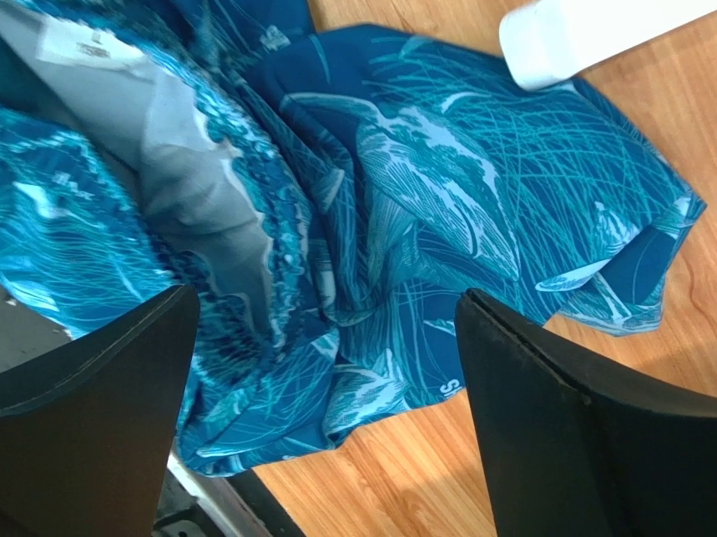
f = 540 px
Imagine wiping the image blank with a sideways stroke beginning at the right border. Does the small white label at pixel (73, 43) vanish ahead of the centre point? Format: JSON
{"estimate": "no"}
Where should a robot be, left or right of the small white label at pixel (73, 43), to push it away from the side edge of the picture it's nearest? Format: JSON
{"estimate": "left"}
